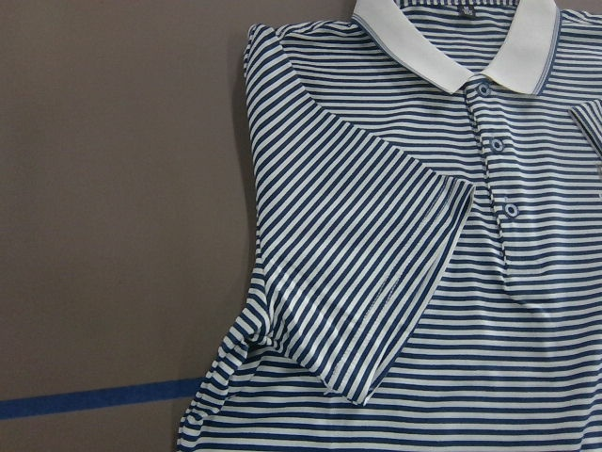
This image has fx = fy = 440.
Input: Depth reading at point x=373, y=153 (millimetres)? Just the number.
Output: 309
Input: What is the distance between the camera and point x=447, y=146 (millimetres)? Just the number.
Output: 324
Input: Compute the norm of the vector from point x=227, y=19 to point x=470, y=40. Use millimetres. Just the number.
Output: 201
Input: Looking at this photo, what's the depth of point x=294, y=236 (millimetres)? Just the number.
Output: 278
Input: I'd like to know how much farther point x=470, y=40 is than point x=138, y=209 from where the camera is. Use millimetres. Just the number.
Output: 82
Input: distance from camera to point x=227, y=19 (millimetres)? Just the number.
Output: 341
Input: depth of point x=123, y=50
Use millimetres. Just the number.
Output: 320
